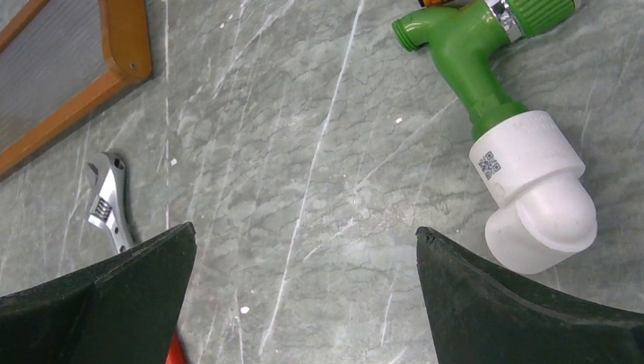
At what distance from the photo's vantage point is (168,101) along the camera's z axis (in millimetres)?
348

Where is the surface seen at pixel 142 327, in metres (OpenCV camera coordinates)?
(-0.050, 0.040, 0.105)

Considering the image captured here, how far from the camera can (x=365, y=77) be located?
0.25m

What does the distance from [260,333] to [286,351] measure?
2.4 centimetres

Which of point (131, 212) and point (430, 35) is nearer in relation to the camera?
point (430, 35)

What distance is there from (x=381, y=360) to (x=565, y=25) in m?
0.21

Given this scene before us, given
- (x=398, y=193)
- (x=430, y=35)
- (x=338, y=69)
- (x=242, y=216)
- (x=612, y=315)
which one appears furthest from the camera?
(x=242, y=216)

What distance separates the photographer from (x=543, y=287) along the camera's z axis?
85 millimetres

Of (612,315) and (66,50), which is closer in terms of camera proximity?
(612,315)

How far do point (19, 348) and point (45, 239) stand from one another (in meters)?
0.46

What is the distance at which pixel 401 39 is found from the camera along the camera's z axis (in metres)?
0.22

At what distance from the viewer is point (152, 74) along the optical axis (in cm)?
36.2

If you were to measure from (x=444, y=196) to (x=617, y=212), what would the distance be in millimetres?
79

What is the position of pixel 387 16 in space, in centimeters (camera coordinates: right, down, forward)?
(4.1, -10.5, 24.6)

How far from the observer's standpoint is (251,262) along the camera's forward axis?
28.4 cm

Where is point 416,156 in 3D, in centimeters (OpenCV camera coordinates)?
(5.5, -1.5, 22.9)

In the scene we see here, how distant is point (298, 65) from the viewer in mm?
278

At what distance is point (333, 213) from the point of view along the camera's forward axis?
25.3 cm

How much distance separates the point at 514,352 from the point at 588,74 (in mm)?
171

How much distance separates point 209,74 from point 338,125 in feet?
0.44

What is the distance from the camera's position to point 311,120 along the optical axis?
0.27 m

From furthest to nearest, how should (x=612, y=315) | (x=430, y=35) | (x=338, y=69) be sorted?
(x=338, y=69), (x=430, y=35), (x=612, y=315)

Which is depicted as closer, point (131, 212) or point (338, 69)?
point (338, 69)
